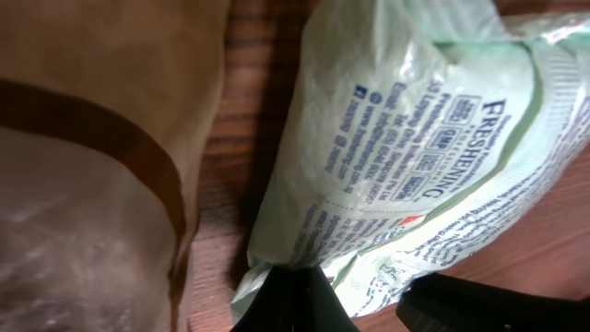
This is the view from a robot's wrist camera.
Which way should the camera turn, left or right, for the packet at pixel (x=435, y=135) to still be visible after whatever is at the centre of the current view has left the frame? Right
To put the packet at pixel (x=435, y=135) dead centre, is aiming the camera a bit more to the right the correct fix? Yes
